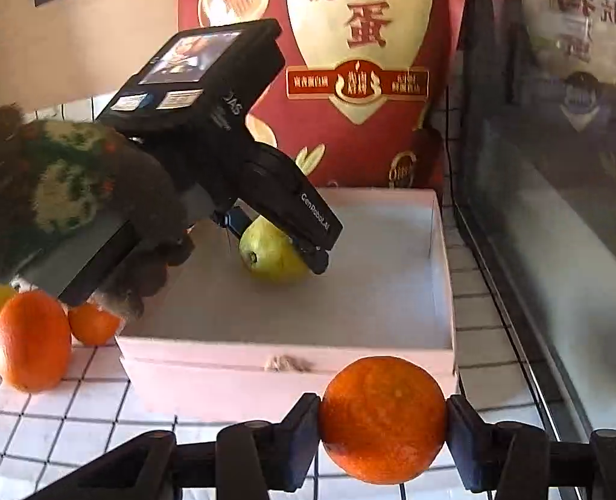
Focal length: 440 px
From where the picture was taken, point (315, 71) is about 357 millimetres away.
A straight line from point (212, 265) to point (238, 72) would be 219 millimetres long.
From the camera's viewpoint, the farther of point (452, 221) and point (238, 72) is point (452, 221).
